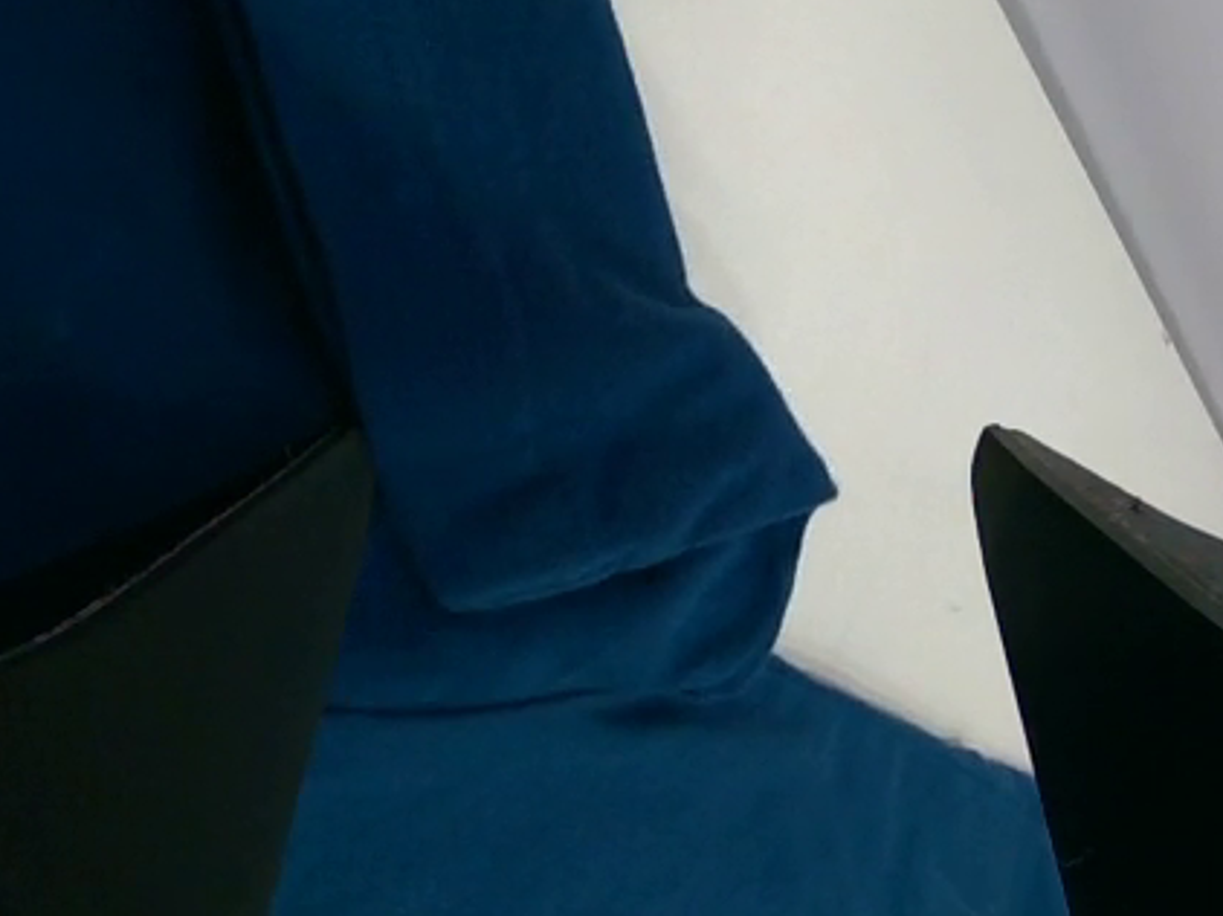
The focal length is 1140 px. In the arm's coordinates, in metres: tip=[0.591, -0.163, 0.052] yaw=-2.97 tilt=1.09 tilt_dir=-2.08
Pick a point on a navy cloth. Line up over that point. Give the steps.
Navy cloth: pixel (195, 120)
Going straight down, the gripper lands at: (543, 432)
Error right in the picture ≈ -0.046 m
Error up in the picture ≈ 0.044 m
Picture right, in the arm's axes = (cos(yaw), sin(yaw)) = (cos(-2.97), sin(-2.97)) = (-0.985, -0.171)
Picture up, in the arm's axes = (-sin(yaw), cos(yaw)) = (0.171, -0.985)
Move = error right × picture right + error up × picture up = -0.046 × (-0.985, -0.171) + 0.044 × (0.171, -0.985) = (0.053, -0.035) m
New position = tip + move = (0.591, -0.163) + (0.053, -0.035) = (0.644, -0.198) m
Length of the move = √(0.053² + (-0.035)²) = 0.064 m
Already lined up (within 0.02 m)? 0.064 ≥ 0.02, so no
